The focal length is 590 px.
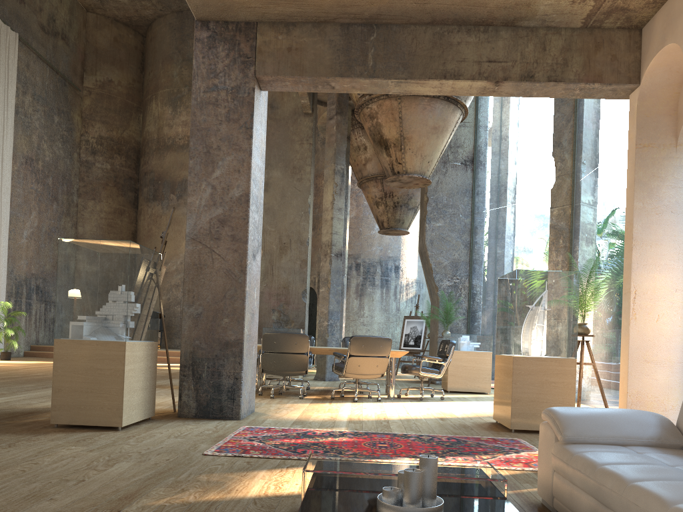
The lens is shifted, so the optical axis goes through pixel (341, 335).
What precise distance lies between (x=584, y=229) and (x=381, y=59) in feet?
71.4

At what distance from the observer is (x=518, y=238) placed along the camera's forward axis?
3560 centimetres

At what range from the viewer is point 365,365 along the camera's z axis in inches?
306

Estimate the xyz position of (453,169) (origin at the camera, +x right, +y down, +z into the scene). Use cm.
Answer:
(229, -339, 1201)

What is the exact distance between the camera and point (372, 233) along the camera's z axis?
1905 centimetres

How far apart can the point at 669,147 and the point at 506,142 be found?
2307cm

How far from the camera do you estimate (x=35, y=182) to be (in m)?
17.1

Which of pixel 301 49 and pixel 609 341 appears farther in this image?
pixel 609 341

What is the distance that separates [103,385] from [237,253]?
1.76 metres

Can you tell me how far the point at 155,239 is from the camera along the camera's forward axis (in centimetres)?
1962

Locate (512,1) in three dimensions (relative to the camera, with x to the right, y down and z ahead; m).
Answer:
(1.51, -2.94, 5.17)

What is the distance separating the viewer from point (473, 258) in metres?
25.6

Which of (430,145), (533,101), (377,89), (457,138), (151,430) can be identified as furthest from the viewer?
(533,101)

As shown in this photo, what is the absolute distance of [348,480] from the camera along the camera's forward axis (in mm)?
2498

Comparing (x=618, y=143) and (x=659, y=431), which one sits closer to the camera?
(x=659, y=431)

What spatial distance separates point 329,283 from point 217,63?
20.7 ft

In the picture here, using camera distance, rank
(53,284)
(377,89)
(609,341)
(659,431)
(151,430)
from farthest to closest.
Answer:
(609,341) > (53,284) > (377,89) > (151,430) > (659,431)

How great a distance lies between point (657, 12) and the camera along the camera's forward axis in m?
5.23

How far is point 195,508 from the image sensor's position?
269cm

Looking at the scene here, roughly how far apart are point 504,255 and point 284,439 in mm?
24128

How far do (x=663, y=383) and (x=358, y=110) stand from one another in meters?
7.03

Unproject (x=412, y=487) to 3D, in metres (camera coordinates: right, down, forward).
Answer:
(0.25, 0.52, 2.02)

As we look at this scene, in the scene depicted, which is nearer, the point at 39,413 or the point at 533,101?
the point at 39,413
